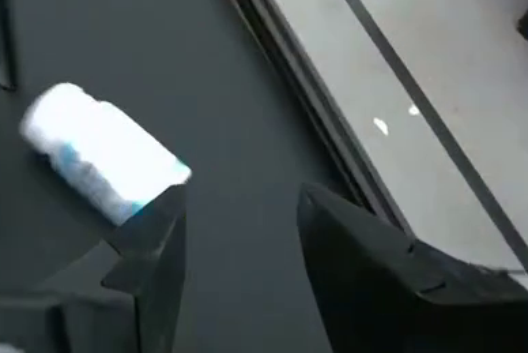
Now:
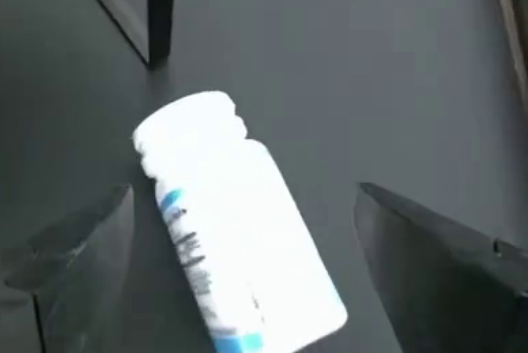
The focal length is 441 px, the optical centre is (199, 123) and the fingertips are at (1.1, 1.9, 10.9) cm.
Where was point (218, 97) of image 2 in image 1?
[69, 86]
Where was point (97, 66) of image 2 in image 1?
out of view
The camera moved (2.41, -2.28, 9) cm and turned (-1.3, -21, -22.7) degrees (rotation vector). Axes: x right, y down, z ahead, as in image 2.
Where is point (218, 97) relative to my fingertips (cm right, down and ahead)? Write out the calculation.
Match in image 1: (69, 86)
Lens distortion: small
Without the rotation = (69, 86) rotated by (1.3, 21, 22.7) degrees = (256, 63)
Shift in x = 256 − 218 = 38 px
Pixels from centre = 256 − 199 = 57 px
Depth = (focal length × move right − pixels from centre × move ahead) ÷ shift = (441 × 2.41 − 57 × 9) ÷ 38 = (1062.81 − 513) ÷ 38 = 549.81 ÷ 38 = 14.5 cm
Right of the camera = (x − centre x) × depth ÷ focal length = (218 − 199) × 14.5 ÷ 441 = 0.6 cm
Down from the camera = (y − centre y) × depth ÷ focal length = (97 − 123) × 14.5 ÷ 441 = -0.9 cm
From the fingertips = (right, down, depth) − fingertips = (0.6, -0.9, 14.5) − (1.1, 1.9, 10.9) = (-0.5, -2.8, 3.6) cm
Between the fingers? no
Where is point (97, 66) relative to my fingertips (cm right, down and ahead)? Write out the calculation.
Match in image 1: out of view, so can't triangulate
Estimated depth ≈ 19.7 cm
Right of the camera = (x − centre x) × depth ÷ focal length = (97 − 199) × 19.7 ÷ 441 = -4.6 cm
Down from the camera = (y − centre y) × depth ÷ focal length = (66 − 123) × 19.7 ÷ 441 = -2.5 cm
From the fingertips = (right, down, depth) − fingertips = (-4.6, -2.5, 19.7) − (1.1, 1.9, 10.9) = (-5.7, -4.4, 8.8) cm
Between the fingers? no
